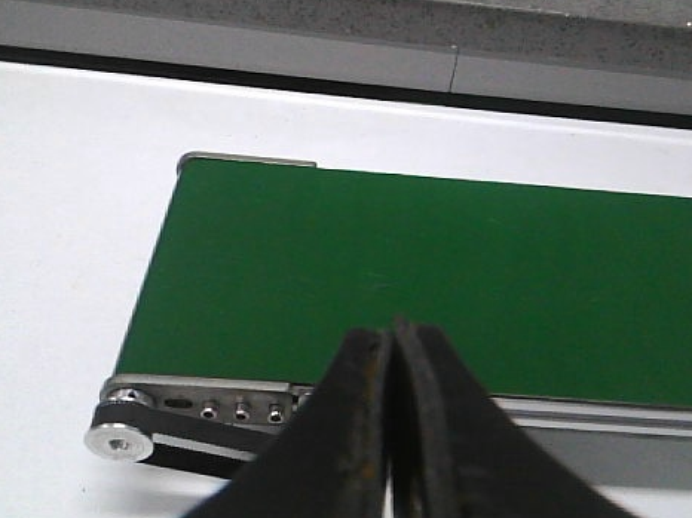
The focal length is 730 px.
Prompt: When you look at this photo, can you tell me which of the two, the spot at pixel (568,454) or the spot at pixel (266,362), is positioned farther away from the camera that took it?
Response: My answer is the spot at pixel (568,454).

Prompt: Tell me how far into the scene the spot at pixel (406,106) sits, measured from the camera. Answer in cm.
Response: It's roughly 60.3cm from the lens.

Prompt: Ranking the spot at pixel (400,302) and the spot at pixel (294,55) by distance from the camera, which comes out farther?
Response: The spot at pixel (294,55) is the farther one.

Prompt: how far away is the spot at pixel (366,351) from the spot at pixel (406,106)
Answer in cm.
Response: About 51.6cm.

Prompt: Give the 3D distance separating the spot at pixel (568,454) and the spot at pixel (294,55). Answer in cm.
Response: Looks like 36.9cm.

Prompt: Can you estimate how far the spot at pixel (449,364) is from the spot at pixel (266,362) in cm?
Response: Looks like 23.9cm.

